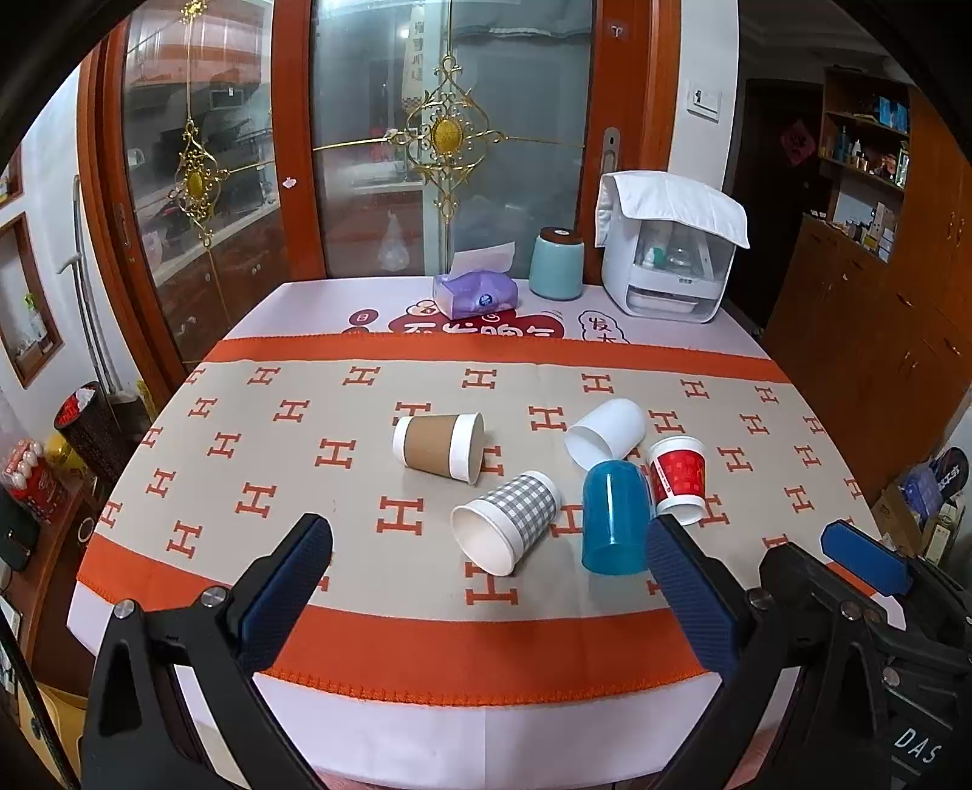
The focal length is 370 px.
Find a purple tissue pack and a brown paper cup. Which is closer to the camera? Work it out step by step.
Purple tissue pack: pixel (477, 291), depth ≈ 64.9 cm
Brown paper cup: pixel (443, 445), depth ≈ 36.5 cm
Compare the depths: 36.5 < 64.9
Answer: brown paper cup
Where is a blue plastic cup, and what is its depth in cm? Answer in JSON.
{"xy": [615, 489], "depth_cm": 33.3}
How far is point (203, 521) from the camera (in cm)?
32.8
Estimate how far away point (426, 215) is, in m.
0.763
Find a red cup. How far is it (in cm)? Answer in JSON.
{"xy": [676, 459], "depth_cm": 35.2}
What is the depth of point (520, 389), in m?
0.520
